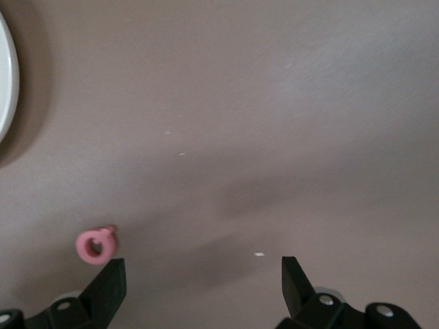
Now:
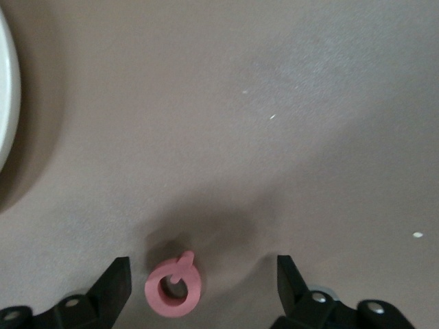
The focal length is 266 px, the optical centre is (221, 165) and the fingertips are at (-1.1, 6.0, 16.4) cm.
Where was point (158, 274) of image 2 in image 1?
[87, 235]
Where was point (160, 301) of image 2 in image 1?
[84, 252]
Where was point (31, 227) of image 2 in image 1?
[13, 184]
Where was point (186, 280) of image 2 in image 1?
[103, 243]
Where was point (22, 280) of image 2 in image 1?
[2, 216]
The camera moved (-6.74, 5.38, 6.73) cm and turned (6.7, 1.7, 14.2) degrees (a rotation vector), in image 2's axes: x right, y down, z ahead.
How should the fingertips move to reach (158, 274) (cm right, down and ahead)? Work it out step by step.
In image 1: (87, 235)
Lens distortion: small
Without the rotation = (87, 235) rotated by (-6.7, -1.7, -14.2) degrees = (97, 305)
Disparity in x = 97 − 158 = -61 px
Pixels from centre = 97 − 221 = -124 px
Depth = (focal length × move right − pixels from centre × move ahead) / disparity = (266 × (-6.74) − (-124) × 6.73) / (-61) = (-1792.84 − (-834.52)) / (-61) = -958.32 / (-61) = 15.7 cm
Right of the camera = (x − centre x) × depth / focal length = (158 − 221) × 15.7 / 266 = -3.7 cm
Down from the camera = (y − centre y) × depth / focal length = (274 − 165) × 15.7 / 266 = 6.4 cm
From the fingertips = (right, down, depth) − fingertips = (-3.7, 6.4, 15.7) − (-1.1, 6.0, 16.4) = (-2.6, 0.4, -0.7) cm
Between the fingers? maybe
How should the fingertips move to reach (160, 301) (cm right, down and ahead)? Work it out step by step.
In image 1: (84, 252)
Lens distortion: small
Without the rotation = (84, 252) rotated by (-6.7, -1.7, -14.2) degrees = (98, 324)
Disparity in x = 98 − 160 = -62 px
Pixels from centre = 98 − 221 = -123 px
Depth = (focal length × move right − pixels from centre × move ahead) / disparity = (266 × (-6.74) − (-123) × 6.73) / (-62) = (-1792.84 − (-827.79)) / (-62) = -965.05 / (-62) = 15.6 cm
Right of the camera = (x − centre x) × depth / focal length = (160 − 221) × 15.6 / 266 = -3.6 cm
Down from the camera = (y − centre y) × depth / focal length = (301 − 165) × 15.6 / 266 = 8.0 cm
From the fingertips = (right, down, depth) − fingertips = (-3.6, 8.0, 15.6) − (-1.1, 6.0, 16.4) = (-2.5, 2.0, -0.8) cm
Between the fingers? no
